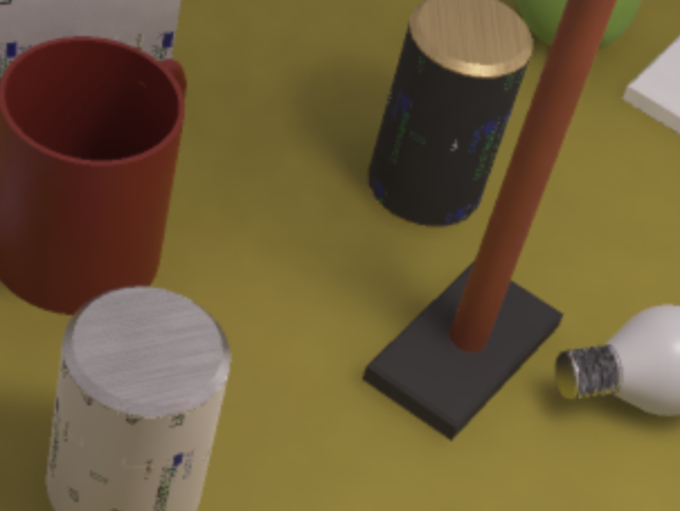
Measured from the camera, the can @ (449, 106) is 0.997 m away.
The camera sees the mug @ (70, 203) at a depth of 0.917 m.
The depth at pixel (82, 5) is 0.995 m.
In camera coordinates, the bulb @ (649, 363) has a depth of 0.967 m.
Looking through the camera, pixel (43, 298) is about 0.970 m away.
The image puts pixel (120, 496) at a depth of 0.851 m.
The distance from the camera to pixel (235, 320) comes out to 0.995 m.
